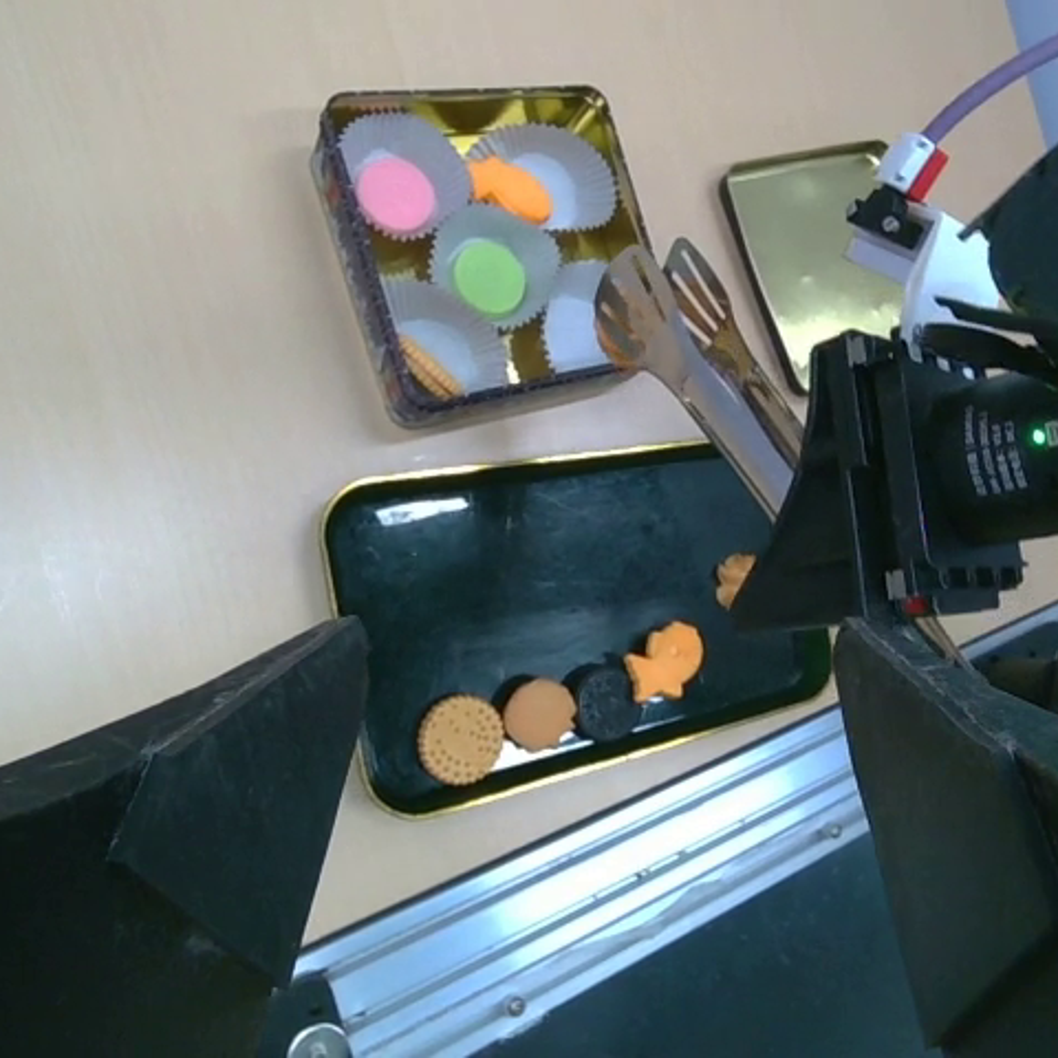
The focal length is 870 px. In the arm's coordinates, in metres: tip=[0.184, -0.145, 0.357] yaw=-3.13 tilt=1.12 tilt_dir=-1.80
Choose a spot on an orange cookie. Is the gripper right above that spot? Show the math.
Orange cookie: at (459, 737)
Going straight down, the gripper lands at: (332, 678)
Offset right in the picture ~ 0.067 m
Offset up in the picture ~ -0.032 m
Picture right, in the arm's axes = (cos(yaw), sin(yaw)) = (cos(-3.13), sin(-3.13)) = (-1.000, -0.012)
Picture up, in the arm's axes = (-sin(yaw), cos(yaw)) = (0.012, -1.000)
Move = offset right * picture right + offset up * picture up = 0.067 * (-1.000, -0.012) + (-0.032) * (0.012, -1.000) = (-0.067, 0.031) m
Goal = tip + move = (0.184, -0.145) + (-0.067, 0.031) = (0.117, -0.114) m
Distance to move = sqrt((-0.067)**2 + 0.031**2) = 0.074 m
Lined up (within 0.02 m)? 0.074 >= 0.02, so no
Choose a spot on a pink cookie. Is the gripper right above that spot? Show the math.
Pink cookie: at (395, 192)
Going straight down, the gripper lands at: (332, 678)
Offset right in the picture ~ 0.015 m
Offset up in the picture ~ 0.270 m
Picture right, in the arm's axes = (cos(yaw), sin(yaw)) = (cos(-3.13), sin(-3.13)) = (-1.000, -0.012)
Picture up, in the arm's axes = (-sin(yaw), cos(yaw)) = (0.012, -1.000)
Move = offset right * picture right + offset up * picture up = 0.015 * (-1.000, -0.012) + 0.270 * (0.012, -1.000) = (-0.012, -0.270) m
Goal = tip + move = (0.184, -0.145) + (-0.012, -0.270) = (0.172, -0.415) m
Distance to move = sqrt((-0.012)**2 + (-0.270)**2) = 0.270 m
Lined up (within 0.02 m)? 0.270 >= 0.02, so no
